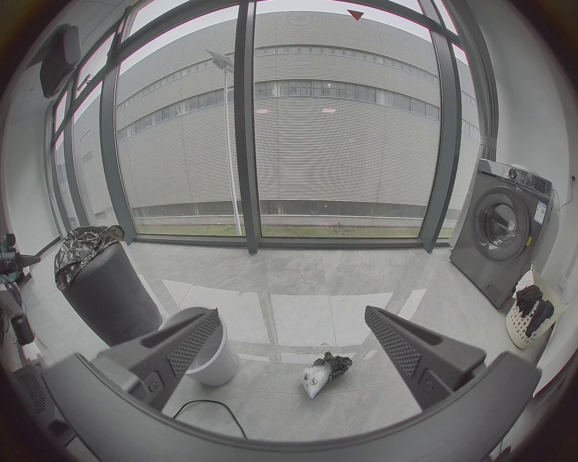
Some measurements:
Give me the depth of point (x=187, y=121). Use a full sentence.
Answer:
The image puts point (x=187, y=121) at a depth of 81.1 cm.
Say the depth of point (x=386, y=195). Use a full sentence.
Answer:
Point (x=386, y=195) has a depth from the camera of 99.6 cm.
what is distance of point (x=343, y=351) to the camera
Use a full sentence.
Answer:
The camera depth at point (x=343, y=351) is 46.1 cm.
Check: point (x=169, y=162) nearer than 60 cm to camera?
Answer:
No
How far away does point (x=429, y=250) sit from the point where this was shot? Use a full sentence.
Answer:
The z-distance from the camera to point (x=429, y=250) is 99.6 cm.
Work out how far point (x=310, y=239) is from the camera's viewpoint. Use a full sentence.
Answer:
The image puts point (x=310, y=239) at a depth of 112.4 cm.
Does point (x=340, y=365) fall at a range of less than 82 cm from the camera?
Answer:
Yes
